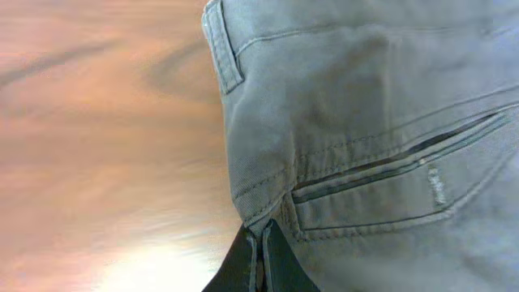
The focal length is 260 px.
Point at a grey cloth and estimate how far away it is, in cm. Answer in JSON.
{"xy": [370, 83], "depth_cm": 17.7}
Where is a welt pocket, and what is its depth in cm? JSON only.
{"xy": [399, 190], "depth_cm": 16.6}
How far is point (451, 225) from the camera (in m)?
0.16
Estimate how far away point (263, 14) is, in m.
0.20
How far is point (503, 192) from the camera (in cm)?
16.8
